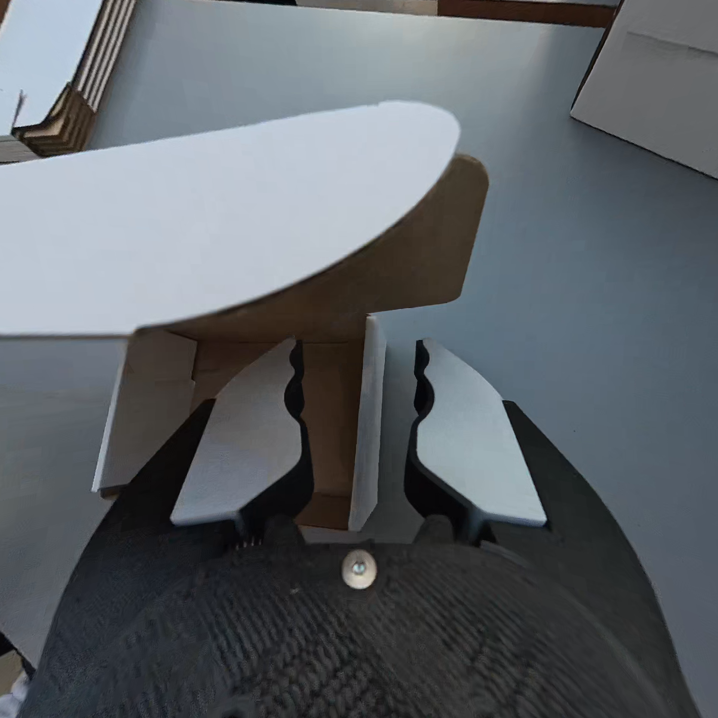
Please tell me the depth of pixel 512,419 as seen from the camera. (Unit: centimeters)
8.4 centimeters
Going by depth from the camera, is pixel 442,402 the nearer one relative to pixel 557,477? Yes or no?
no
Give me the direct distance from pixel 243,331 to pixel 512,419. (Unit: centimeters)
16.6 centimeters
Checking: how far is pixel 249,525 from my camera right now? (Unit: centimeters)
6.4 centimeters
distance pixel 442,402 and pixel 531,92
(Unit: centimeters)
26.3 centimeters
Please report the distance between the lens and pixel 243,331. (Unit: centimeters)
19.6 centimeters
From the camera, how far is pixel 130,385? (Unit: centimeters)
18.3 centimeters
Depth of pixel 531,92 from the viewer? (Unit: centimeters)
21.9 centimeters
